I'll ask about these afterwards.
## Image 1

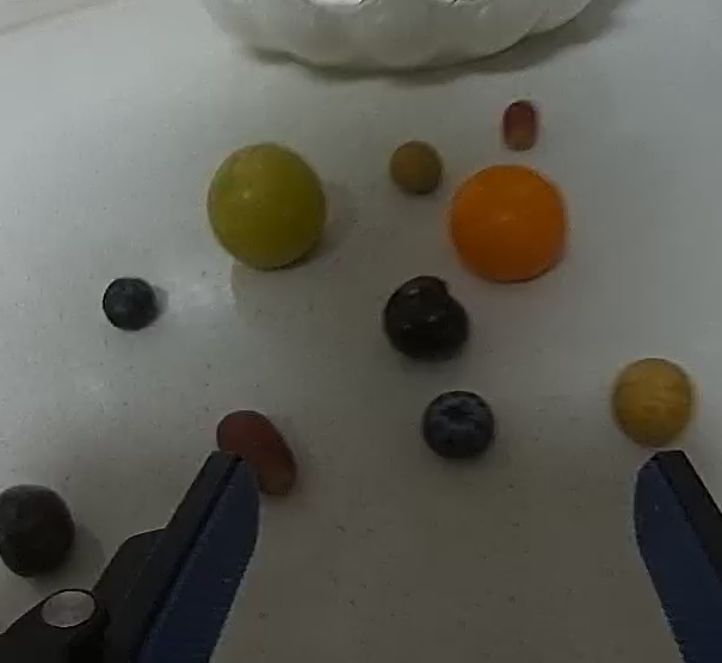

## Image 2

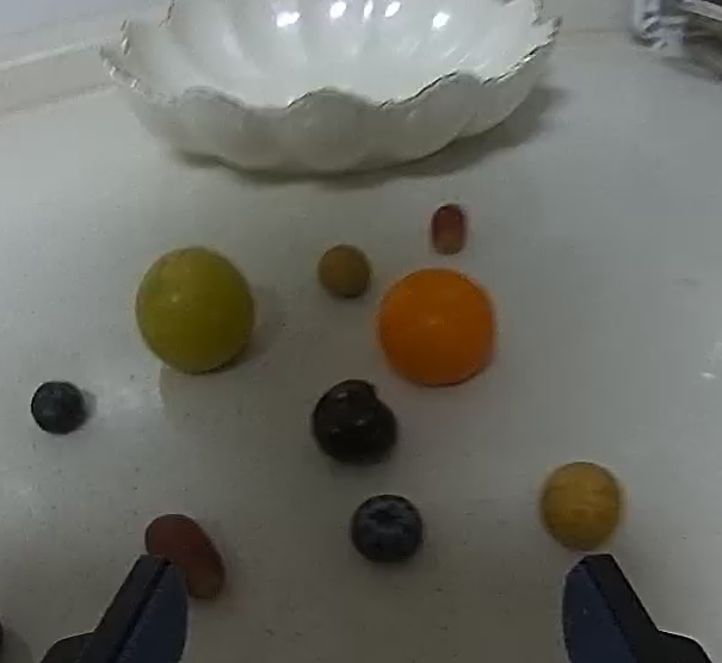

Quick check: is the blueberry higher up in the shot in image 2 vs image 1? No
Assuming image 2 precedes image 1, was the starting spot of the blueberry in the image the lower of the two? Yes
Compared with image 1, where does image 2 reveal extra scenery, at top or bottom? Top
